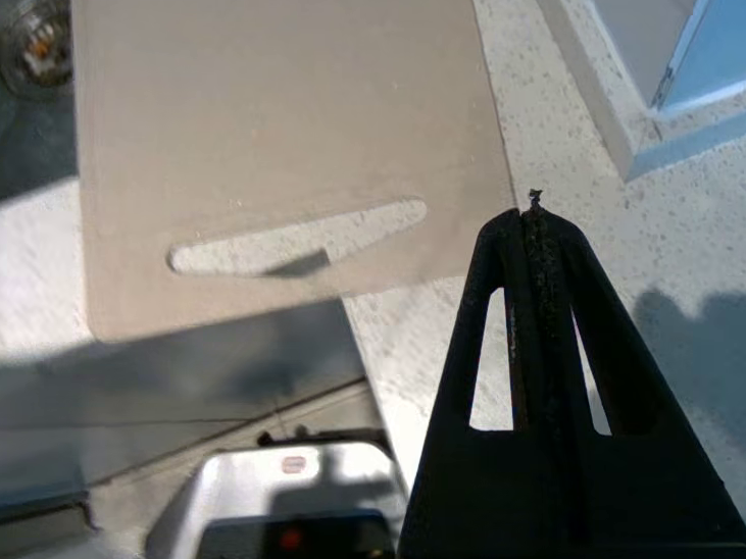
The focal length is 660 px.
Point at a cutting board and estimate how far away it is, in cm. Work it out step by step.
Pixel: (269, 67)
Edges: (77, 113), (493, 93)
Size in the image = sqrt((493 - 77)**2 + (113 - 93)**2) = 416 px
Actual size ~ 25.7 cm
Distance = focal length * actual size / size in the image = 660 * 25.7 / 416 = 40.8 cm
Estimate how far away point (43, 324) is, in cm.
37.7
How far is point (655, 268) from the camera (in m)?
0.359
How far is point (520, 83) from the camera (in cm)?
38.7
